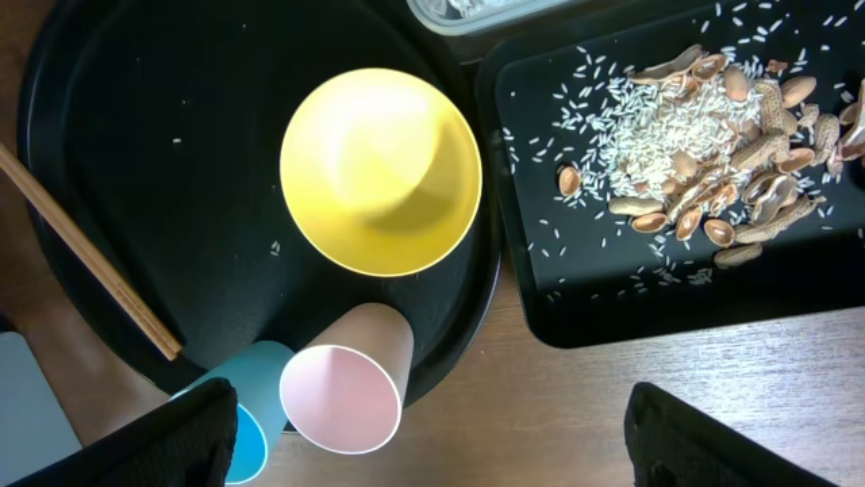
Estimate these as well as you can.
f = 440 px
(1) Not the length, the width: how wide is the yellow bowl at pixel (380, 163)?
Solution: 12.7cm.
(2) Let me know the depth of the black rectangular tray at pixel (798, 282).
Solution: 27.0cm.
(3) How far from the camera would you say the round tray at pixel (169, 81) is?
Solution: 30.8cm.
